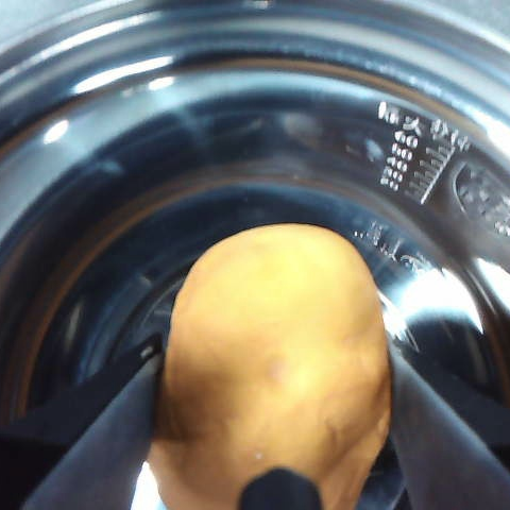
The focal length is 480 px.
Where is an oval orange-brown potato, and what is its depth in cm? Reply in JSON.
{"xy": [275, 381], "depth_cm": 9.1}
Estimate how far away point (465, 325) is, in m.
0.167
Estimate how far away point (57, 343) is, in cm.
18.5
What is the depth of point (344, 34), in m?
0.121
